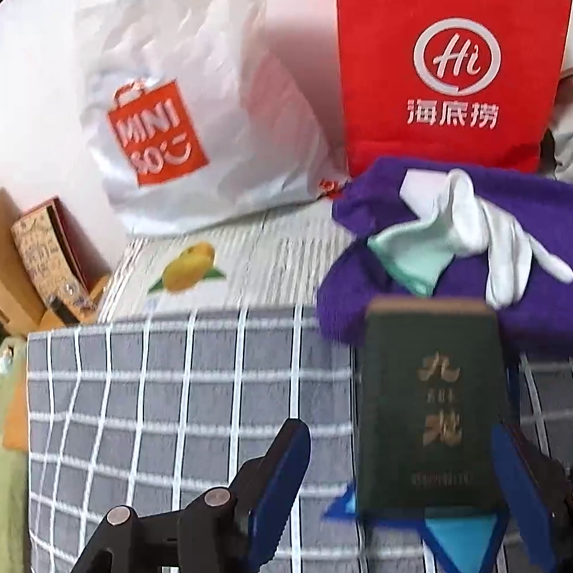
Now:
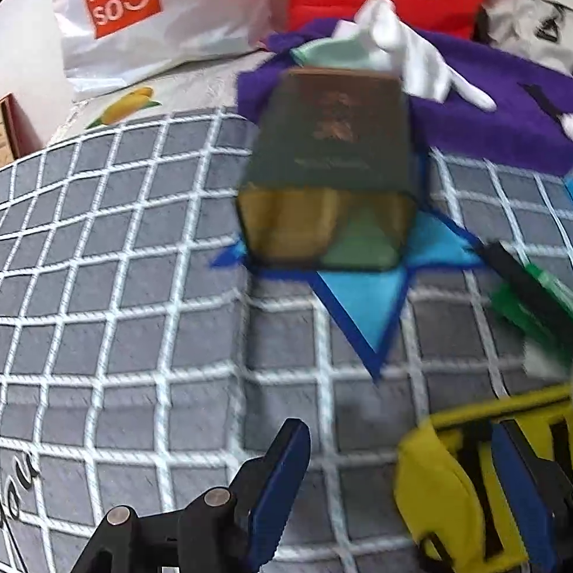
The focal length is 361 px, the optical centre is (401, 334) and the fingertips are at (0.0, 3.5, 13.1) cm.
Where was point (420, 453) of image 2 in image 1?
out of view
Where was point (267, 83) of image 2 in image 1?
[352, 316]
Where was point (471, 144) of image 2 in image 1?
[556, 348]
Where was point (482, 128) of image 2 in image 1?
[568, 335]
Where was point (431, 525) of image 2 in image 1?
out of view
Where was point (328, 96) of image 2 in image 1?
[425, 365]
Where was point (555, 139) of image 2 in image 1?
out of view
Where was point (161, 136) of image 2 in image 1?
[239, 344]
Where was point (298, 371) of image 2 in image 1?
out of view
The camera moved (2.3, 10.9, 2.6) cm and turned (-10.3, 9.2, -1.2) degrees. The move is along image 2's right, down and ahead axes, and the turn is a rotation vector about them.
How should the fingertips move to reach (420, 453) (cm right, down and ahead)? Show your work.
In image 1: out of view, so can't triangulate
Depth ≈ 13.1 cm
Right of the camera ≈ 0.7 cm
Down from the camera ≈ 4.5 cm
Offset = (right, down, depth) − fingertips = (0.7, 4.5, 13.1) − (0.0, 3.5, 13.1) = (0.7, 1.0, 0.0) cm
Between the fingers? maybe
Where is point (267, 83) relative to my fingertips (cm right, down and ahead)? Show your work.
In image 1: (352, 316)
Lens distortion: too large to triangulate
Depth ≈ 17.6 cm
Right of the camera ≈ -8.5 cm
Down from the camera ≈ -15.9 cm
Offset = (right, down, depth) − fingertips = (-8.5, -15.9, 17.6) − (0.0, 3.5, 13.1) = (-8.5, -19.4, 4.5) cm
Between the fingers? no
